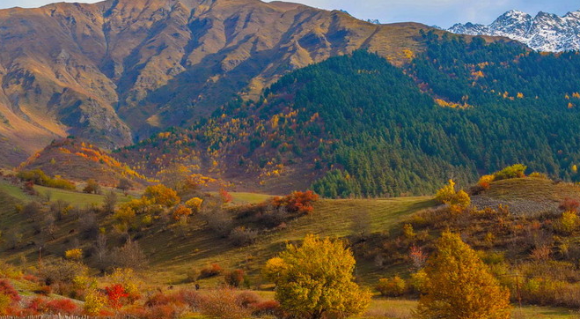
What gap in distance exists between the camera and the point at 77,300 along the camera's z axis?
57.6 metres

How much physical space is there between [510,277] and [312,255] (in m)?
37.8

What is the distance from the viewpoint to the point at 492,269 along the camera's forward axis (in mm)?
72499

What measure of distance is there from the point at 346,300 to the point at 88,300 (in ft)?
81.8

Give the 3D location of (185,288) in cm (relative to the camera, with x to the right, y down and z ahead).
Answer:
(-1593, 1961, 7724)

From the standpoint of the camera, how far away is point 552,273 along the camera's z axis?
247 feet

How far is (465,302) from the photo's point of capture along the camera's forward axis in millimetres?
42672

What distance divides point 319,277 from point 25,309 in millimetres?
27551

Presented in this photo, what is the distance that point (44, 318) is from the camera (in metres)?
35.8

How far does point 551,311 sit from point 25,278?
214 feet

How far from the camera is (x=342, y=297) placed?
154ft

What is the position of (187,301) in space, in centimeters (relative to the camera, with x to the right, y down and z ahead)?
(-1278, 1764, 6298)

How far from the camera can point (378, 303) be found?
68.1 m

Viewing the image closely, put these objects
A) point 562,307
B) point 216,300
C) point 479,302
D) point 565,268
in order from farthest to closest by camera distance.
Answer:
point 565,268 > point 562,307 > point 216,300 > point 479,302

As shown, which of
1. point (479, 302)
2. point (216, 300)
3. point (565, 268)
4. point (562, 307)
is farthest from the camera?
point (565, 268)

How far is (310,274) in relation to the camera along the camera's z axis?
156 feet

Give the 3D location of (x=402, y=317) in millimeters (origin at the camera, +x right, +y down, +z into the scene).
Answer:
(12136, 17254, 57429)

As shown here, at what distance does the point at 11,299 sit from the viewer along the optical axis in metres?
48.5

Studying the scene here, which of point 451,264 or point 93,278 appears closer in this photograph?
point 451,264

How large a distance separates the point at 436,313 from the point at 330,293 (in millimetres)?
8959

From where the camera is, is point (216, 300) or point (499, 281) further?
point (499, 281)

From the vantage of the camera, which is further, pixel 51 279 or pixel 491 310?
pixel 51 279

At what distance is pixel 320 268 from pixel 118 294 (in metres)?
27.7
